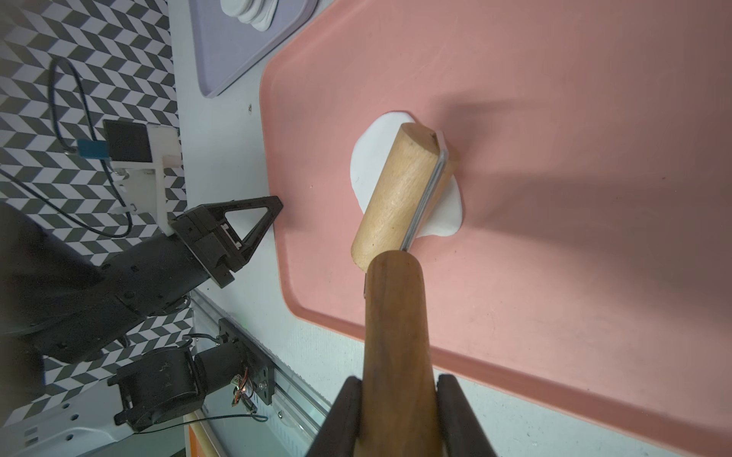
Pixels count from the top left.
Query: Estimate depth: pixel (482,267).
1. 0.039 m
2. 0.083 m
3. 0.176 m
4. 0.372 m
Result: 3
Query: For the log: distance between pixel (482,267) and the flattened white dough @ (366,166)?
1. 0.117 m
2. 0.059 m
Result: 1
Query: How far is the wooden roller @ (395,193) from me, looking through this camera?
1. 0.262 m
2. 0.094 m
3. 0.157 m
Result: 3
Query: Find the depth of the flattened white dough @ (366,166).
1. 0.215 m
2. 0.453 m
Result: 1
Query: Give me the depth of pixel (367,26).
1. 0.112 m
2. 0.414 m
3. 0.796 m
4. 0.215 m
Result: 4
